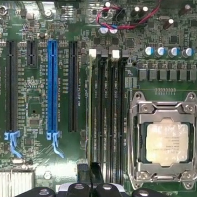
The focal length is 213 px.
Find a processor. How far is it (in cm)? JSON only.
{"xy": [168, 142], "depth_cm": 21.5}
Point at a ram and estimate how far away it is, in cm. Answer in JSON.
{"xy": [89, 112], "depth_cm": 21.3}
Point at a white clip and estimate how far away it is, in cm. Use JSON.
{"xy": [94, 53], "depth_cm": 20.0}
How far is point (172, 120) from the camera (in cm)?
21.6
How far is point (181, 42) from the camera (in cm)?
21.8
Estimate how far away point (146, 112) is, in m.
0.22
